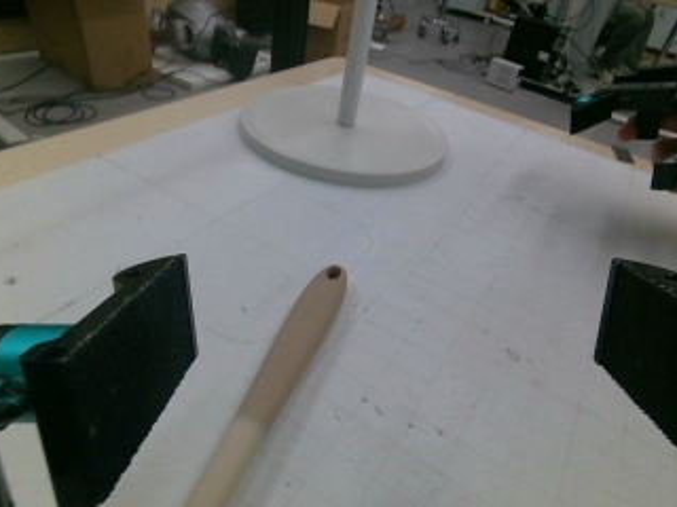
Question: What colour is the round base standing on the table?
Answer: The round base is white.

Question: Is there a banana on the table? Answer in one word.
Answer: No

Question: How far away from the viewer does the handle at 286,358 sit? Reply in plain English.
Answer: Around 22.1 centimeters.

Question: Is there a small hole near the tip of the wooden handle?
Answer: Yes, there is.

